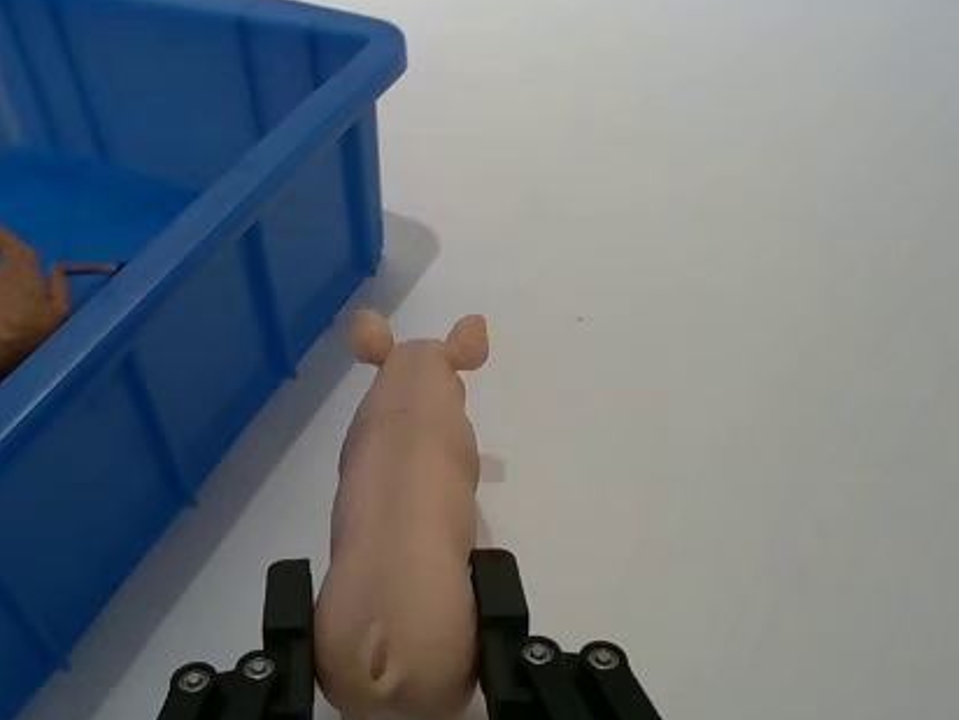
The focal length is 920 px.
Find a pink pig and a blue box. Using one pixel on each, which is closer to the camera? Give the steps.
Pink pig: pixel (394, 620), depth ≈ 15.5 cm
Blue box: pixel (171, 129), depth ≈ 30.6 cm
Depths: 15.5 < 30.6
Closer to the camera: pink pig
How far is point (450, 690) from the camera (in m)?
0.154
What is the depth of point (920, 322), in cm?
25.5
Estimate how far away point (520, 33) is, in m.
0.389
